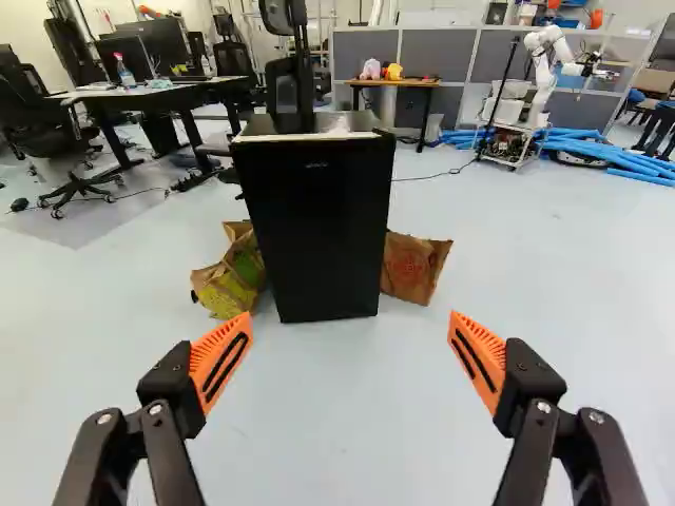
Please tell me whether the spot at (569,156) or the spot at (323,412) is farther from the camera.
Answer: The spot at (569,156)
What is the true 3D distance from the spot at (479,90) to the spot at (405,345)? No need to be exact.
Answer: 3.3m
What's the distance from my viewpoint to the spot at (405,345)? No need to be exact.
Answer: 1.1m
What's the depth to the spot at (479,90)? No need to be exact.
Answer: 2.9m
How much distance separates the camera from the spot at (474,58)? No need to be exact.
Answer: 2.8m
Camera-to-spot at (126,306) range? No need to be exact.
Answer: 1.3m
